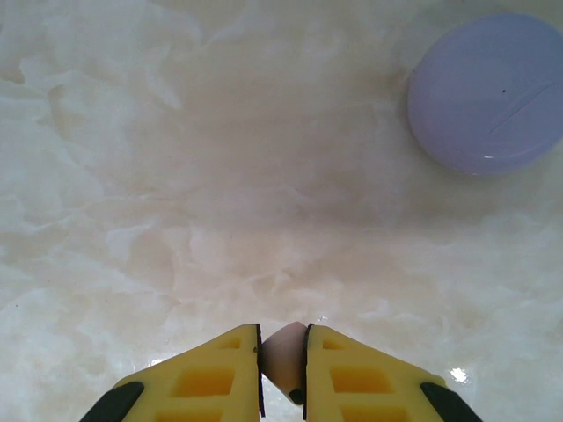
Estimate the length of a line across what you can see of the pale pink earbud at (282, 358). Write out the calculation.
Physical span ≈ 1.7 cm
Endpoints: (280, 391), (286, 325)
Span in pixels = √((286 − 280)² + (391 − 325)²) = 66 px
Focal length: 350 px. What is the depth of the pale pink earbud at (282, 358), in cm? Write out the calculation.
Distance = focal length × physical span / span in pixels = 350 × 1.7 / 66 = 9.0 cm
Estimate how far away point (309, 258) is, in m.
0.137
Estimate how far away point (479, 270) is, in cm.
12.9
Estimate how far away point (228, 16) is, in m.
0.129
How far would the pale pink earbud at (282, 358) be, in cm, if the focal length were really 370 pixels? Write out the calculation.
Distance = focal length × physical span / span in pixels = 370 × 1.7 / 66 = 9.5 cm
